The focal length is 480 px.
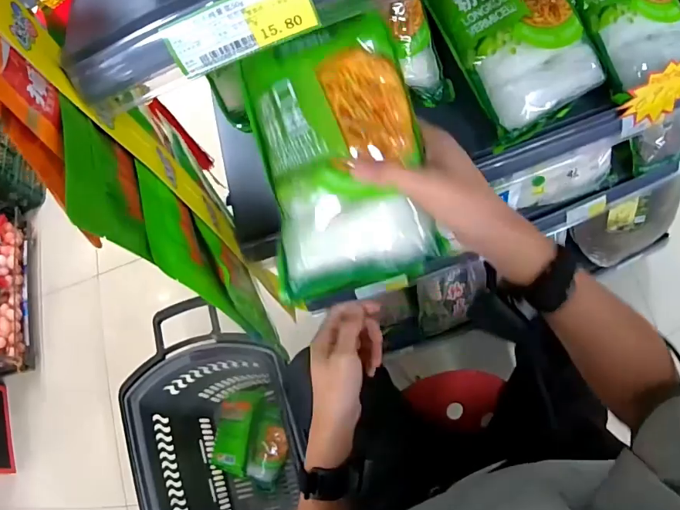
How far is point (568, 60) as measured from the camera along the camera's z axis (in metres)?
0.448

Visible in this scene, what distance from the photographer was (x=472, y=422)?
2.485 ft

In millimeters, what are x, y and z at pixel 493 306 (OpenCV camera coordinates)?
(131, 44, 386)

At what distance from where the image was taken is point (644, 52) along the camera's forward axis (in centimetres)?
43.2

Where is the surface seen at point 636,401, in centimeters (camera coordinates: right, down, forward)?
(26.1, 12.7, 33.6)

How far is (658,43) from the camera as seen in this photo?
1.423 ft

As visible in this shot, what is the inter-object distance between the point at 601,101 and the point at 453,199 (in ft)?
0.954

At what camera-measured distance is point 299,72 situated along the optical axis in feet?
1.179

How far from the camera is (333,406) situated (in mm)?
436

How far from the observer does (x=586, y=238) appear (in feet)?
3.261

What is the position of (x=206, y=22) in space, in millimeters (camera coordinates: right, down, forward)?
(-70, -130, 234)

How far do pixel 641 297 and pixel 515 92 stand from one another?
1.162 metres

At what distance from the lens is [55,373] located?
1410 mm

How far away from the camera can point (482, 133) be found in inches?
20.43

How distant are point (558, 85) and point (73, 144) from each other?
0.465 m
